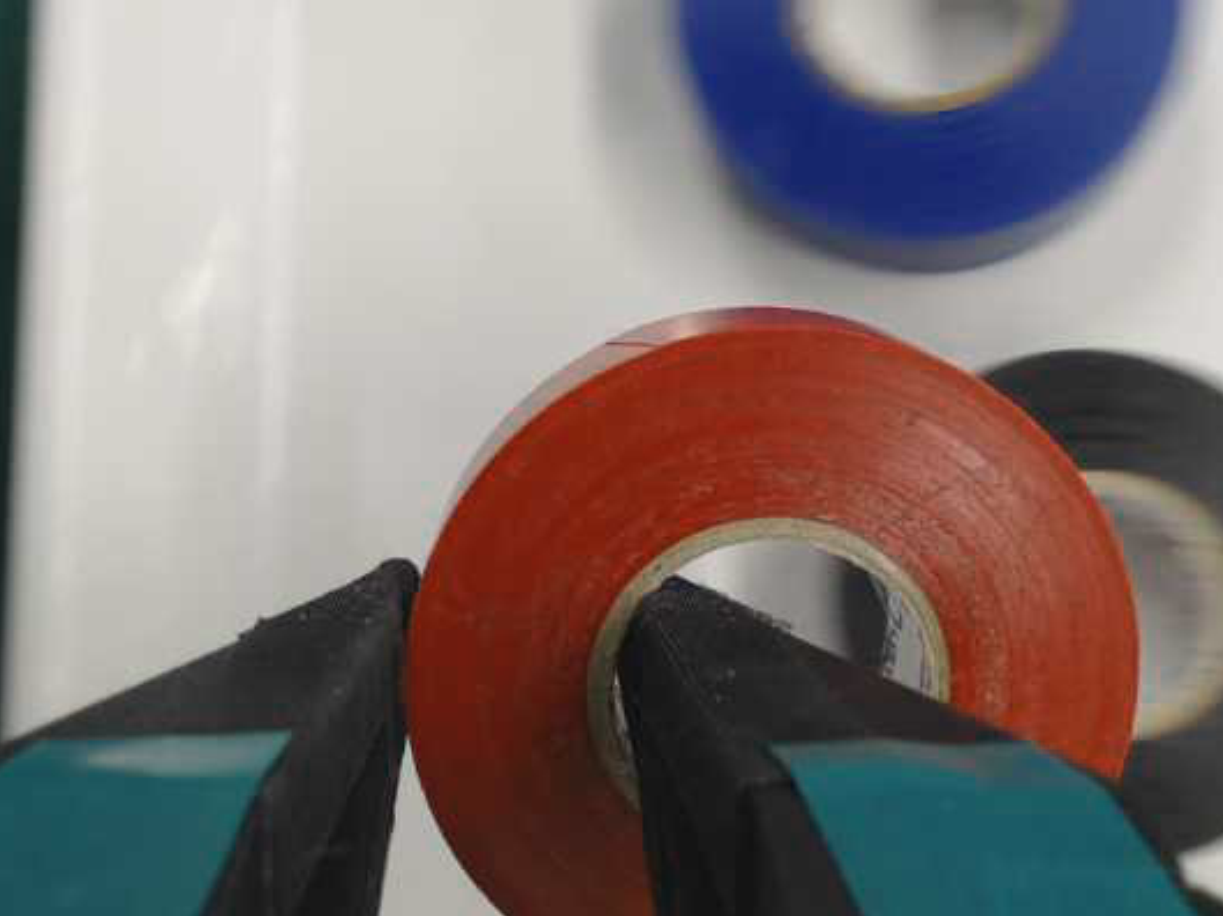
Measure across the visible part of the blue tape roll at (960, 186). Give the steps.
Physical size ≈ 5.9 cm
Opposite edges: (717, 134), (1133, 134)
Size in the image = 1133 − 717 = 416 px
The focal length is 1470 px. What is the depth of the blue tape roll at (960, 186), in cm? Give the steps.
Depth = focal length × physical size / size in the image = 1470 × 5.9 / 416 = 20.8 cm
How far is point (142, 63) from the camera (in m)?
0.244
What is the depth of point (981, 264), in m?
0.222
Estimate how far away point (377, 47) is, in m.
0.250
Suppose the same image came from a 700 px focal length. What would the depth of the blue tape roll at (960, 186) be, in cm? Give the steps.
Depth = focal length × physical size / size in the image = 700 × 5.9 / 416 = 9.9 cm
